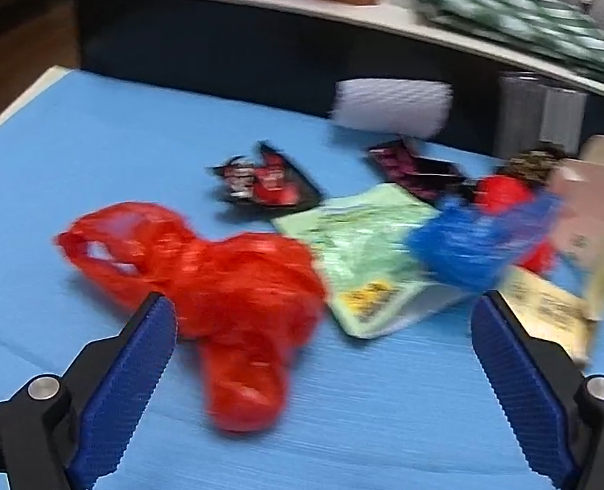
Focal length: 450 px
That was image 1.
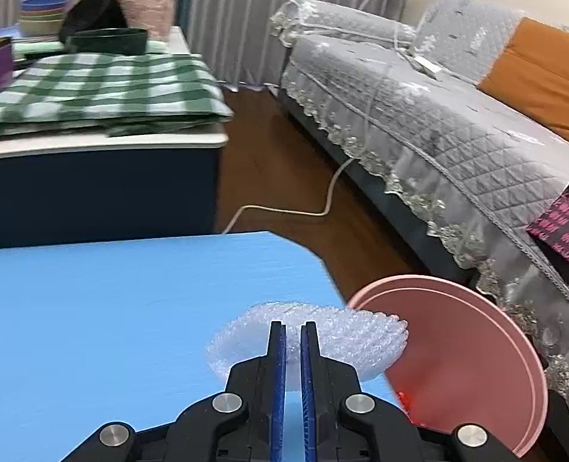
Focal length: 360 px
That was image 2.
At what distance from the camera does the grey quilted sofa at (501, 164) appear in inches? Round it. 23
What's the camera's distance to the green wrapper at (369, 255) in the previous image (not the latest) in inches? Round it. 11
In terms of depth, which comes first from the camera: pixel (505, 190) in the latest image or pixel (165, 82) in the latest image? pixel (165, 82) in the latest image
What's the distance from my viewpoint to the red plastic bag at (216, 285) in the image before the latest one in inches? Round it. 7
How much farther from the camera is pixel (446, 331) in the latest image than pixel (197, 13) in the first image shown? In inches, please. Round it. 3
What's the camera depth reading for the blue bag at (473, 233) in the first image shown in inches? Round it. 9
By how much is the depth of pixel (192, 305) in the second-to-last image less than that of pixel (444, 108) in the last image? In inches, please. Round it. 21
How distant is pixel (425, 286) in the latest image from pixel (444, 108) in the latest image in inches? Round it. 19
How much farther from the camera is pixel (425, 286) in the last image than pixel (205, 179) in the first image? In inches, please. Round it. 4
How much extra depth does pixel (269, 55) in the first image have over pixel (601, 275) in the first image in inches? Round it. 6
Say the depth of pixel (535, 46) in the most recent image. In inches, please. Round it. 37
